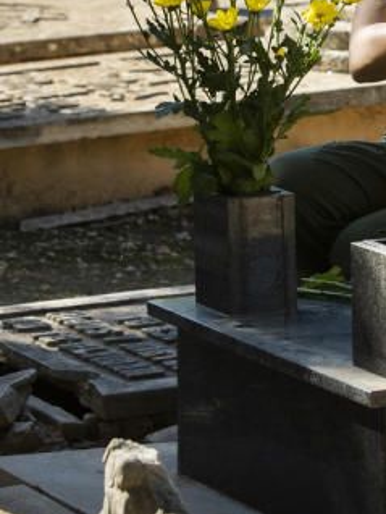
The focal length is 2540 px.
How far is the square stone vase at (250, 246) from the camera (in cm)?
443.4
